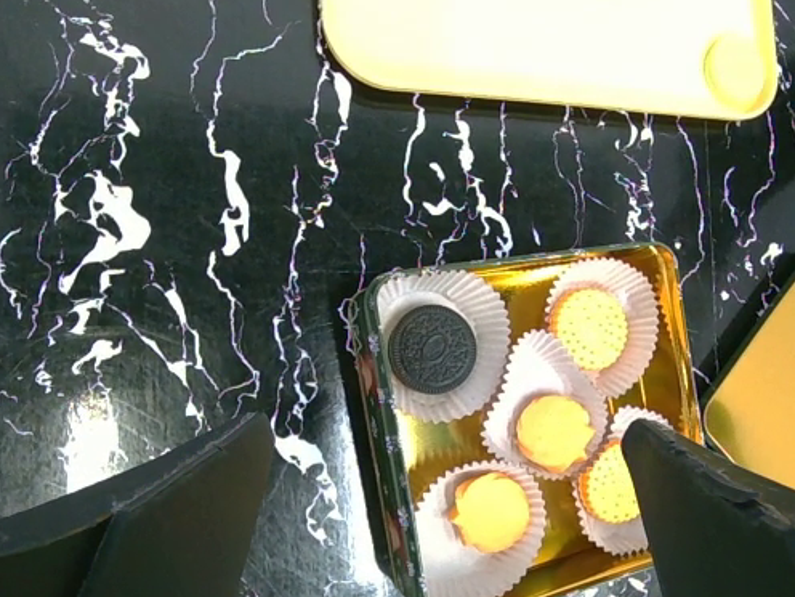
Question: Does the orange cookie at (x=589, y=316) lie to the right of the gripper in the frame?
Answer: yes

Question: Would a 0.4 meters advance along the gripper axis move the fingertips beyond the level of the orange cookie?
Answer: yes

